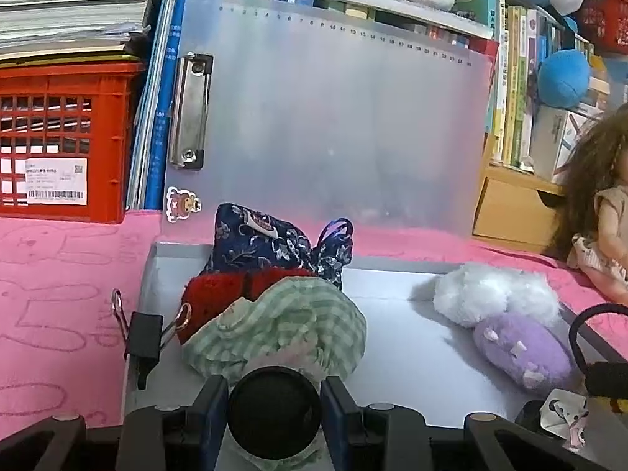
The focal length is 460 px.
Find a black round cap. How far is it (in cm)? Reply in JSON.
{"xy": [274, 421], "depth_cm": 13.4}
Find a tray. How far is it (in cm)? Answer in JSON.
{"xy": [410, 374], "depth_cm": 25.8}
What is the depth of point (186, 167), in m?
0.379
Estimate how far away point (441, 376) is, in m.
0.260
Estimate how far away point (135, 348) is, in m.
0.193
